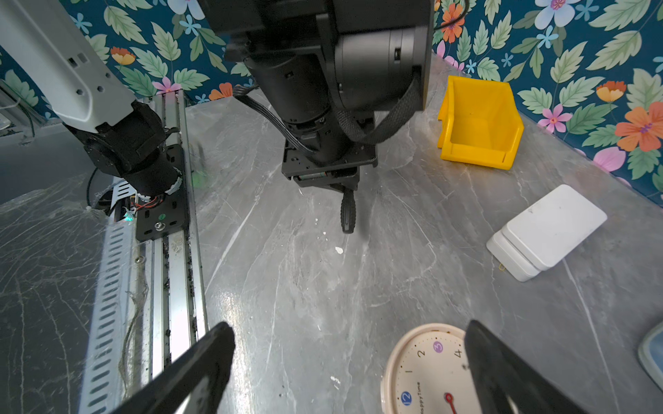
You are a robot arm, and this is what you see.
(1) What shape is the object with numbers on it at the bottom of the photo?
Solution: Round
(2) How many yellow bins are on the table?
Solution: One
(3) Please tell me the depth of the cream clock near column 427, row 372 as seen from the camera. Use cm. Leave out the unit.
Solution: 24.4
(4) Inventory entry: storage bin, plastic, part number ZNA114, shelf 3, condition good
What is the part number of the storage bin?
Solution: ZNA114
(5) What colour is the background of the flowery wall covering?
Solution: Dark teal blue
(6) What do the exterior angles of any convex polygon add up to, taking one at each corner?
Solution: They add up to 360 degrees.
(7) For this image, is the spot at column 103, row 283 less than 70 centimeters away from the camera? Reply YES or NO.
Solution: YES
